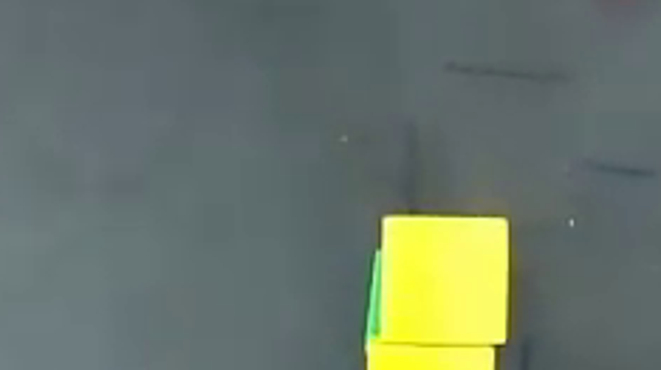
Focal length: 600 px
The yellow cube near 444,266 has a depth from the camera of 13.9 cm.
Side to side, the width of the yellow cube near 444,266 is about 2.9 cm.
